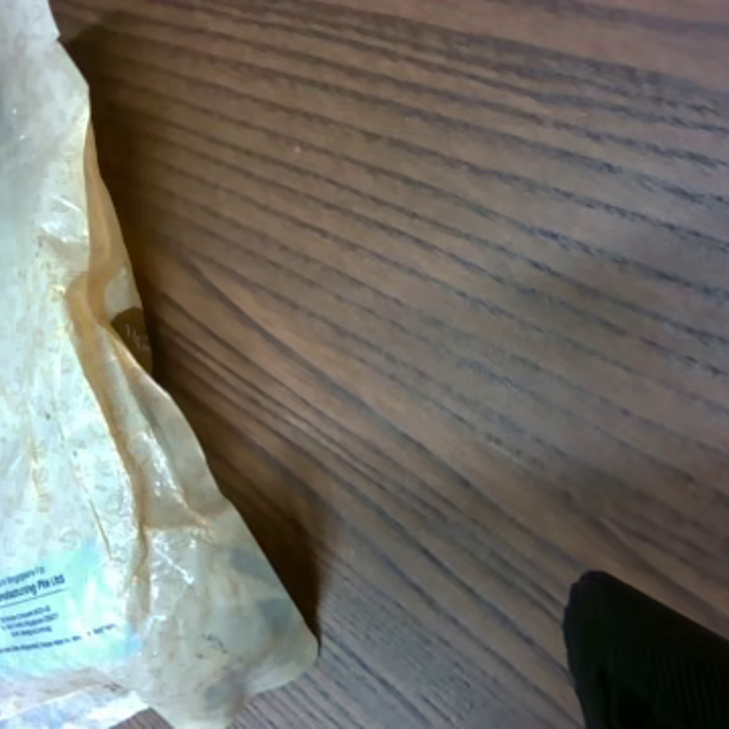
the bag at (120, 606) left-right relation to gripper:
left
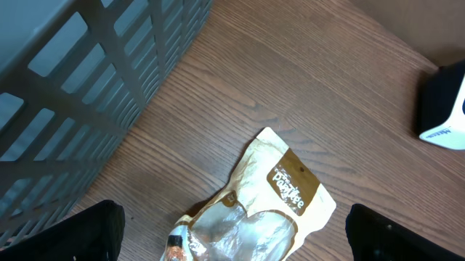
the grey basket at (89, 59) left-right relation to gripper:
left
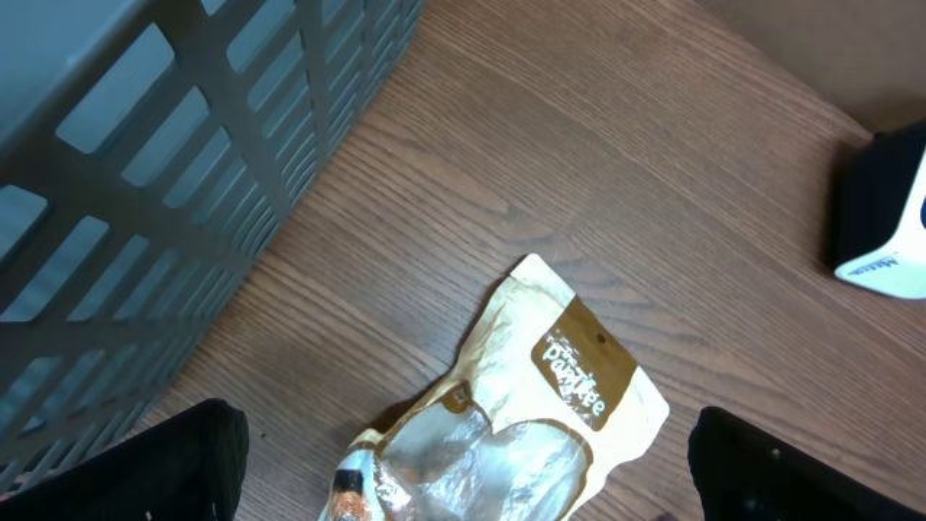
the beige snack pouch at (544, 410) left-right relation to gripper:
right
